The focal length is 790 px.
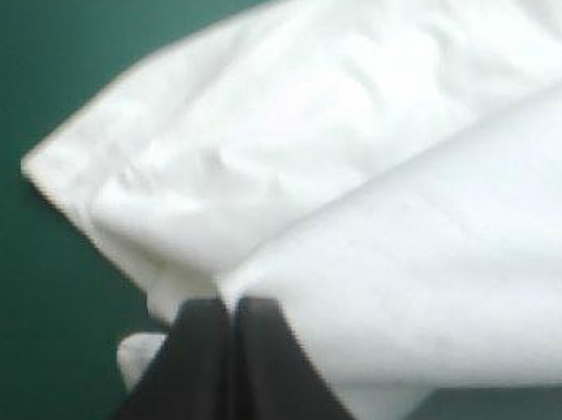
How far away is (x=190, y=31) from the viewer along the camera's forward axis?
13.91 inches

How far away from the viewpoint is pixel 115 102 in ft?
1.090

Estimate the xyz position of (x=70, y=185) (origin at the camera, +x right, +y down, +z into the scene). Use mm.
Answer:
(-86, -10, 321)

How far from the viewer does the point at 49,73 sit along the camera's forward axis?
1.125ft

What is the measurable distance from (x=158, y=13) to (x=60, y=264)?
122 mm

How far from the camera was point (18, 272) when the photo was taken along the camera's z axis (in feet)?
1.038

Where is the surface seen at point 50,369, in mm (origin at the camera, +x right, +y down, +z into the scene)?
(-88, 61, 307)

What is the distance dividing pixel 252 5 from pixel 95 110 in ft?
0.288

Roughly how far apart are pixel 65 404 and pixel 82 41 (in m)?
0.156

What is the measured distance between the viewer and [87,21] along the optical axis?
0.351m

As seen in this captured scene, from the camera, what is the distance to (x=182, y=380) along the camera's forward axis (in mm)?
92

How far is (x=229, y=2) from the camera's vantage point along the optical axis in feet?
1.176

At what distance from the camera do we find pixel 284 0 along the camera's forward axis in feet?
1.158

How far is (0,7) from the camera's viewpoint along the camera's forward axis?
1.155 feet

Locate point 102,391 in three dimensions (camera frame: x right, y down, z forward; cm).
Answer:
(-6.8, 6.9, 30.7)
